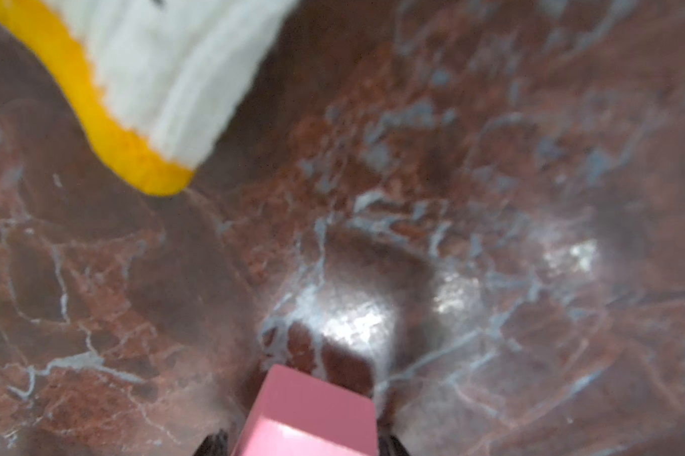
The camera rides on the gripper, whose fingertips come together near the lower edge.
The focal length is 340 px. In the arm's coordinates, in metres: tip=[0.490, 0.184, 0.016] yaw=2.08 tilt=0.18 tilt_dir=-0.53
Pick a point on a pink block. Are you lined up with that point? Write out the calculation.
Pink block: at (304, 451)
Spot straight below the gripper: (301, 447)
Gap right in the image ≈ 0.001 m
Gap up in the image ≈ 0.013 m
Image right, in the arm's axes = (cos(yaw), sin(yaw)) = (cos(2.08), sin(2.08)) = (-0.487, 0.873)
Image up, in the arm's axes = (-sin(yaw), cos(yaw)) = (-0.873, -0.487)
Move = gap right × image right + gap up × image up = 0.001 × (-0.487, 0.873) + 0.013 × (-0.873, -0.487) = (-0.012, -0.005) m
Goal = tip + move = (0.490, 0.184) + (-0.012, -0.005) = (0.478, 0.179) m
Distance to move = √((-0.012)² + (-0.005)²) = 0.013 m
Lined up (within 0.02 m)? 0.013 < 0.02, so yes
